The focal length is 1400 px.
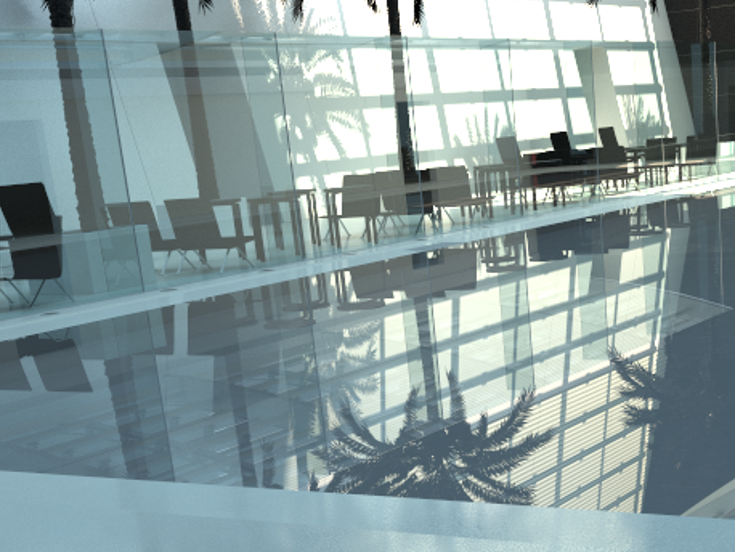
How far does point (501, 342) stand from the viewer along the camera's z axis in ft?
32.7

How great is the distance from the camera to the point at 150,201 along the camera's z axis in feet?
52.4

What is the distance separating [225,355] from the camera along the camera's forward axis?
419 inches

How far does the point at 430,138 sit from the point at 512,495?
1518 centimetres

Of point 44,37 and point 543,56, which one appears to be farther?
point 543,56

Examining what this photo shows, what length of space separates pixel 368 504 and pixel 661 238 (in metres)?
12.2

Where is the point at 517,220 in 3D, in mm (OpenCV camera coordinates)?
(2317, -839, 22208)

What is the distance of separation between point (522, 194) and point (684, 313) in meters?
12.3

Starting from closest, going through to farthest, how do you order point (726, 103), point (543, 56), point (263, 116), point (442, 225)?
point (263, 116) → point (442, 225) → point (543, 56) → point (726, 103)

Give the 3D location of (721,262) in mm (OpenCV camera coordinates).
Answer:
(3475, -161, 13916)

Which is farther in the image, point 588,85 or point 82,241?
point 588,85

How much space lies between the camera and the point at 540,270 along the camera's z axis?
1476 cm

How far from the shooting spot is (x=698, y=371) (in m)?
8.09

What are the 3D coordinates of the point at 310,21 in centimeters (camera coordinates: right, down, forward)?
(-105, -484, 2973)

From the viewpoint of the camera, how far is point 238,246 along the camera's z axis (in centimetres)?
1710

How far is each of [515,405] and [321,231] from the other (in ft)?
36.0

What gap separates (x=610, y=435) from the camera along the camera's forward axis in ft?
21.7

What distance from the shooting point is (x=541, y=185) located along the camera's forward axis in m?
23.3

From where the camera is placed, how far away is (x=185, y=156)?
16459 mm

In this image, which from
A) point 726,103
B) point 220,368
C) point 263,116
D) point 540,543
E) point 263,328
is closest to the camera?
point 540,543

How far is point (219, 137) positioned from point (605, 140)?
1016 cm

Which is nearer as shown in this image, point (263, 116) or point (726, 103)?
point (263, 116)

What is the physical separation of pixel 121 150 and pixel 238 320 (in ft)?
11.8
